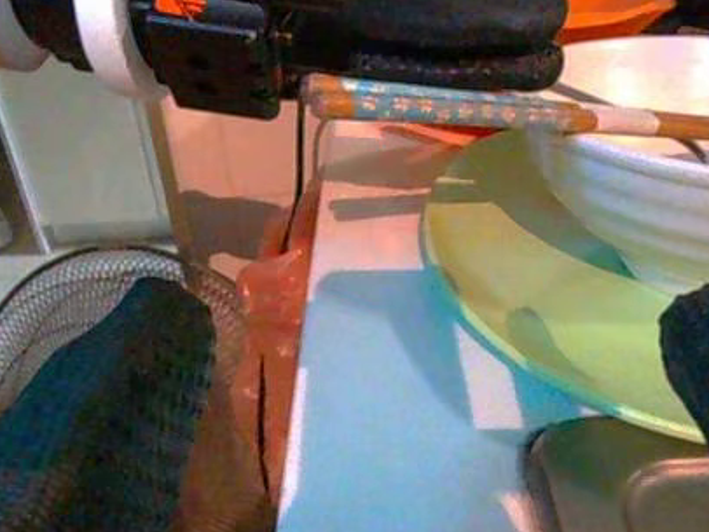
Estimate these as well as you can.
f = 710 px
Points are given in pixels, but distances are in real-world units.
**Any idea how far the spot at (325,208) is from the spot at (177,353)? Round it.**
23 centimetres.

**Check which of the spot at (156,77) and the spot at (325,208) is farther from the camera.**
The spot at (325,208).

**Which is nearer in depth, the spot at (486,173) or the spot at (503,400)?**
The spot at (503,400).

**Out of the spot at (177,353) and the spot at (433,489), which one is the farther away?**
The spot at (433,489).

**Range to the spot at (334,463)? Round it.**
19 centimetres.

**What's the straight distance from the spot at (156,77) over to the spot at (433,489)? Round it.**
14 centimetres.

